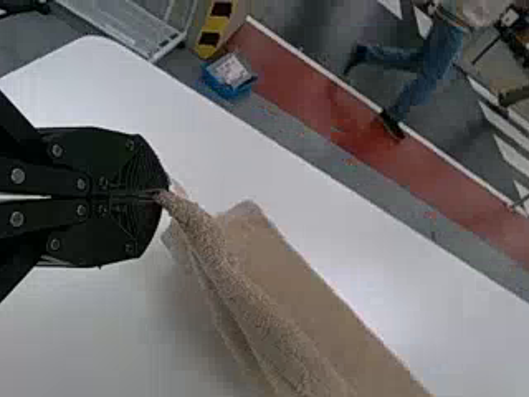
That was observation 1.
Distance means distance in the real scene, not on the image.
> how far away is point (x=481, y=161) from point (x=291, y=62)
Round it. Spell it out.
two hundred twenty-five centimetres
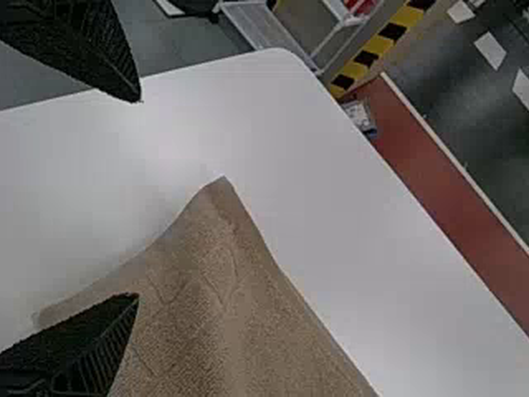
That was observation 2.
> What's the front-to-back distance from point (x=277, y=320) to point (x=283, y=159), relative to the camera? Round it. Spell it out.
ten centimetres
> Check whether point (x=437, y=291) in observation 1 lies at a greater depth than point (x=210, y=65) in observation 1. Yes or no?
no
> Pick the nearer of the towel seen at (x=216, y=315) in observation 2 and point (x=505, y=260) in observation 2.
the towel seen at (x=216, y=315) in observation 2
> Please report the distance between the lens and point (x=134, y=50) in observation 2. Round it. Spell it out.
one hundred fifty centimetres
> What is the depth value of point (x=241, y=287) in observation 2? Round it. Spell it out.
twenty-seven centimetres
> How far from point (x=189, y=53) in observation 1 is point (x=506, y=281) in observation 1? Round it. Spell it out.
two hundred fifty-one centimetres
